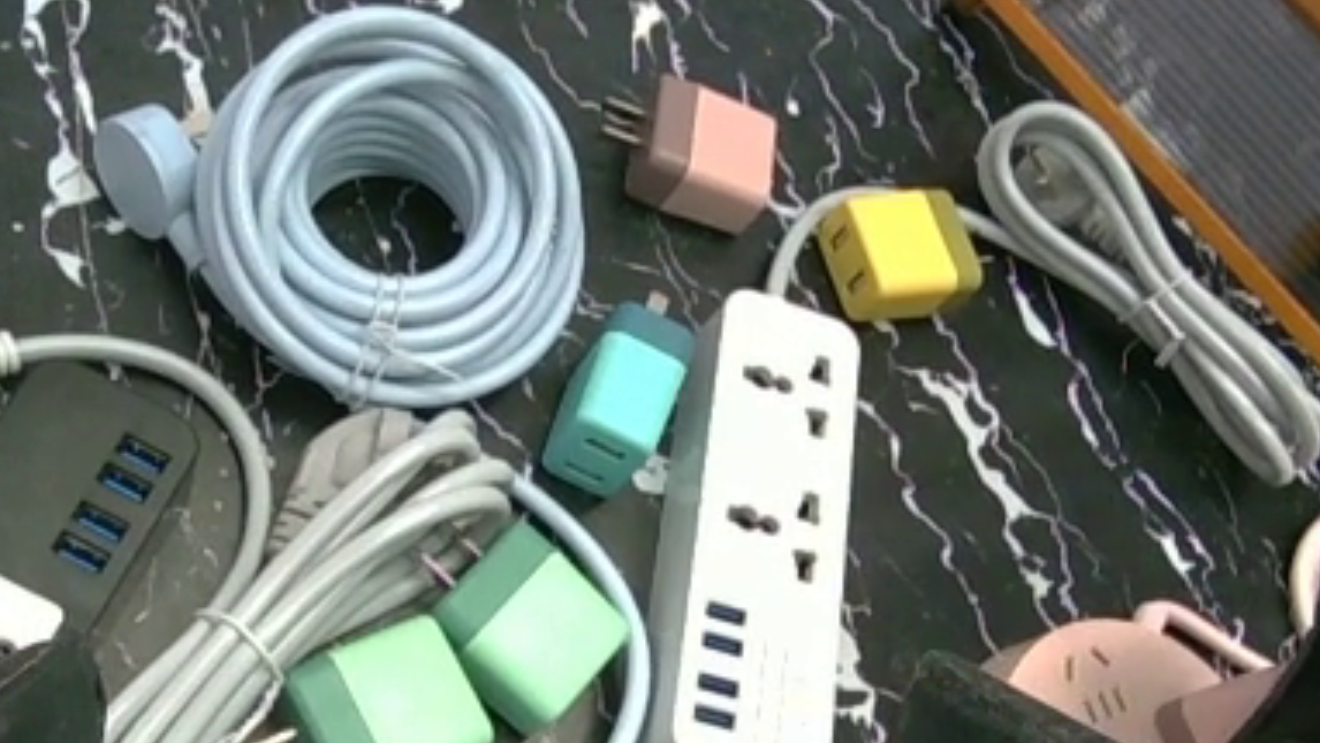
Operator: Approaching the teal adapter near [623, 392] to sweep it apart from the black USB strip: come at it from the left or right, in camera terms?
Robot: left
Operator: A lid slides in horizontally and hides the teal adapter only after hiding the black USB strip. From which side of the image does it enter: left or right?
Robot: left
